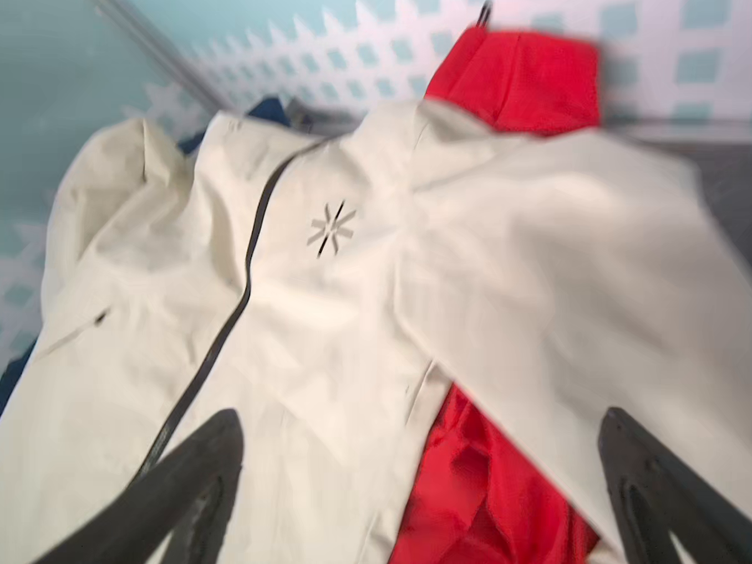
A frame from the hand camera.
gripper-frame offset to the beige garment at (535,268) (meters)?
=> Right: 0.062 metres, down: 0.024 metres, forward: 0.115 metres
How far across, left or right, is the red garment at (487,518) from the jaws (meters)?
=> Right: 0.036 metres
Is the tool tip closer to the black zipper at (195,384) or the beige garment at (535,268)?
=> The beige garment
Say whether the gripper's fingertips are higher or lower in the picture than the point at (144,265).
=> Lower
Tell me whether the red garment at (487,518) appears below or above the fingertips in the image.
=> Below
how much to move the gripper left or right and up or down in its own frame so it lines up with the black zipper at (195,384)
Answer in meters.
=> Left: 0.221 metres, down: 0.199 metres
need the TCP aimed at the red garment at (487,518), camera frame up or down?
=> Down
